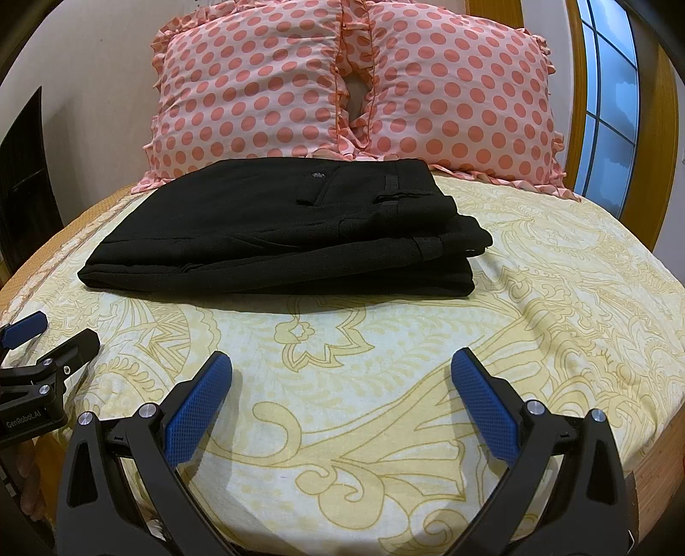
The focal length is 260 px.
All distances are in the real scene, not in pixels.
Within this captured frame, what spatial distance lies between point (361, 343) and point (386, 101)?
427mm

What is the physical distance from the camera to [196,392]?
7.5 centimetres

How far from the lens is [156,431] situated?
5.4 centimetres

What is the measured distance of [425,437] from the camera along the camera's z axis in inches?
3.26

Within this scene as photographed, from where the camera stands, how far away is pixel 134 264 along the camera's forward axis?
150 millimetres

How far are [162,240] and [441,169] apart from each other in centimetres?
39.2

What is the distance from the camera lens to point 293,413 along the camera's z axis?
93mm

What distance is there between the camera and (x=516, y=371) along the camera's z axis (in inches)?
3.94

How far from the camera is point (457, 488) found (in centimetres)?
6.4

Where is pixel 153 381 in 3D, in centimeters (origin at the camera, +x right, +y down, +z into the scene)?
(-8.9, 4.8, 9.5)

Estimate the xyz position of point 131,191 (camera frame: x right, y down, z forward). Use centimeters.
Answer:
(-47.5, -20.1, 43.2)

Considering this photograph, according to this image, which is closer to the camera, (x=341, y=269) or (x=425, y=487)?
(x=425, y=487)

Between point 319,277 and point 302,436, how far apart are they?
7.7cm

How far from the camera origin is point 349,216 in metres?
0.144

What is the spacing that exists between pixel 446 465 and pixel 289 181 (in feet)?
0.777

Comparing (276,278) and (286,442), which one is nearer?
(286,442)

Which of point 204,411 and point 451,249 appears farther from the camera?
point 451,249
